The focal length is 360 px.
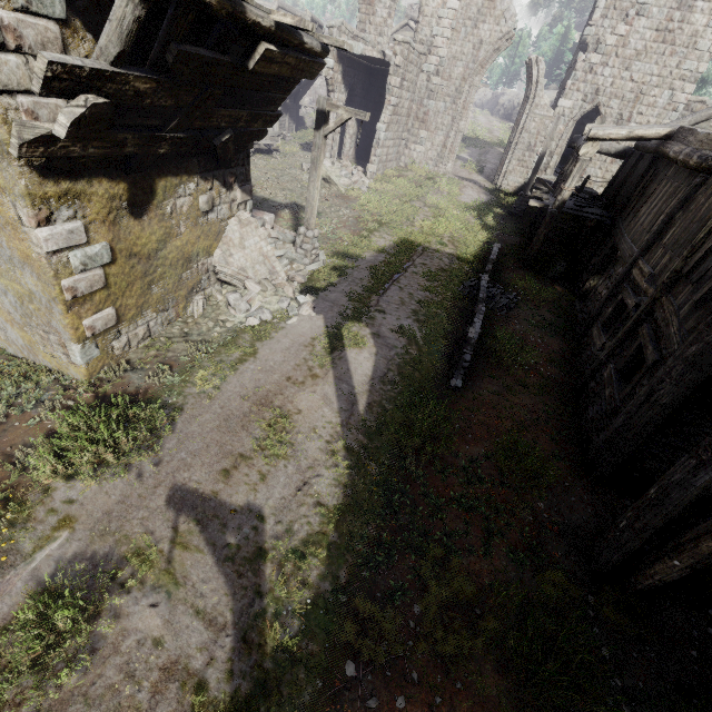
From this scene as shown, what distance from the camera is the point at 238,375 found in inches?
303

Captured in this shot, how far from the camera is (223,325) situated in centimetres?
919

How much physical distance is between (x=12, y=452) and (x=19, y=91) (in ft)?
17.3

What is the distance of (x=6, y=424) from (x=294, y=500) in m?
5.19

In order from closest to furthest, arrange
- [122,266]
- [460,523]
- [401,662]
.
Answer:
[401,662] → [460,523] → [122,266]

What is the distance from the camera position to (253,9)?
17.3ft

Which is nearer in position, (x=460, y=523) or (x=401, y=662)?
(x=401, y=662)

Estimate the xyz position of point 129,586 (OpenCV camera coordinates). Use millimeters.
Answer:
(-2911, 2969, 4578)

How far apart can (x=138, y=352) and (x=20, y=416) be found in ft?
7.56

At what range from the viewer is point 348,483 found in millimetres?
6234

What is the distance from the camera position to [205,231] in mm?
8938

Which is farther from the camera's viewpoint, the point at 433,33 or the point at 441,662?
the point at 433,33

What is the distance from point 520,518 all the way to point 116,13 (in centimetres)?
915

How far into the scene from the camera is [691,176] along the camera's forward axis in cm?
894

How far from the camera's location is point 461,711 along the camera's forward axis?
427cm

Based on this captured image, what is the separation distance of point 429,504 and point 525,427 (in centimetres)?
323

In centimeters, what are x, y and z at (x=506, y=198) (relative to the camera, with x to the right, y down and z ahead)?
(916, -957, 2164)

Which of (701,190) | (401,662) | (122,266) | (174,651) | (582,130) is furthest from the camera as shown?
(582,130)

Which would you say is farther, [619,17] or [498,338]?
[619,17]

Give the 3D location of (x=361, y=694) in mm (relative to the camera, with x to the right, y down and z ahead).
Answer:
(60, 4040, 4246)

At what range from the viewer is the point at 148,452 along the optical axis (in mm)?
6027

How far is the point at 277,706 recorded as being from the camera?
4.00m

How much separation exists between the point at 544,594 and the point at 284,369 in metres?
6.06
